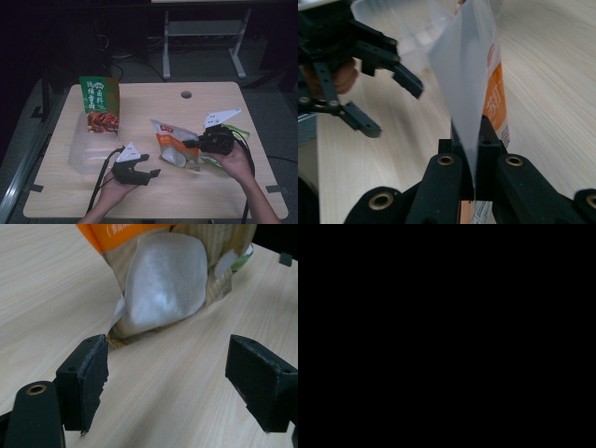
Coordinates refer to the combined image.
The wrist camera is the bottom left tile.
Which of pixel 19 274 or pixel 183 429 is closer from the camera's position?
pixel 183 429

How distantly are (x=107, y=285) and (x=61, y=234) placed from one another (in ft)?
0.45

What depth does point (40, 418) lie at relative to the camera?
0.06 metres

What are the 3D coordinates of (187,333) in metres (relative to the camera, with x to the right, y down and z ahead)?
(0.041, -0.002, 0.217)

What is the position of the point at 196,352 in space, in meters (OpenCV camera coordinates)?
(0.047, 0.016, 0.203)

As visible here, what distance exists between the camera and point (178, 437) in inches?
5.92

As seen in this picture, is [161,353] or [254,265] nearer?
[161,353]

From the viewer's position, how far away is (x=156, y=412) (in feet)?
0.53

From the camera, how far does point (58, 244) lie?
292mm

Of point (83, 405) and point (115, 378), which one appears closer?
point (83, 405)

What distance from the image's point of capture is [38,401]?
62mm

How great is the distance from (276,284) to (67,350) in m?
0.31

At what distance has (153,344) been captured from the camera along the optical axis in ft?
0.67

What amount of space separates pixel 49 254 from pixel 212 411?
0.909 feet

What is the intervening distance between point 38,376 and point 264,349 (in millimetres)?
163

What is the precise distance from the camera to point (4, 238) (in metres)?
0.28

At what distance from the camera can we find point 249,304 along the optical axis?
265 millimetres
